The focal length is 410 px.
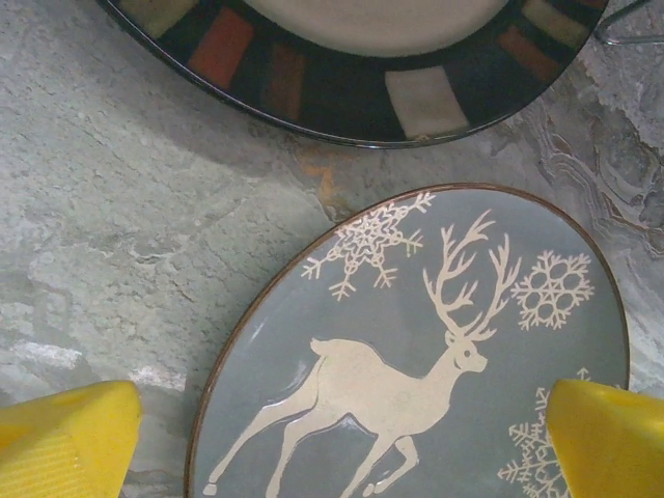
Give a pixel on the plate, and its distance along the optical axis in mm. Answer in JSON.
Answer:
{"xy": [415, 354], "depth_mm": 174}

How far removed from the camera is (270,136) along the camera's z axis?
0.489ft

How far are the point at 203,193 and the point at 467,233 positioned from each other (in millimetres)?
104

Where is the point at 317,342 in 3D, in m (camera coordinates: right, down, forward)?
(-0.007, 0.035, 0.154)

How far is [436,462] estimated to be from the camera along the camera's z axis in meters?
0.19

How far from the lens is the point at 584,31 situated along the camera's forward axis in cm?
16.0

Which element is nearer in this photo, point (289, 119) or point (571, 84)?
point (289, 119)

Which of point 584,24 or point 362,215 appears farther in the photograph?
point 584,24

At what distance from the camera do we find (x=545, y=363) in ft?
0.66

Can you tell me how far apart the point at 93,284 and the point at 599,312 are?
8.73 inches

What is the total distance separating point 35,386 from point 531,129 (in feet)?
0.74

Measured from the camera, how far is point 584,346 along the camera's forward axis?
20.4cm

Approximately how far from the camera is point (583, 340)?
8.01 inches

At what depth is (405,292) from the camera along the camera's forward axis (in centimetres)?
16.5

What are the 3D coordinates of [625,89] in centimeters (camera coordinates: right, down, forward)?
(14.9, -8.3, 20.8)

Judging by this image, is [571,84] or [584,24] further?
[571,84]

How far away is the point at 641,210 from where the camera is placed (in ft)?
0.74

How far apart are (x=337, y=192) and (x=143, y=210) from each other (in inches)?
2.79
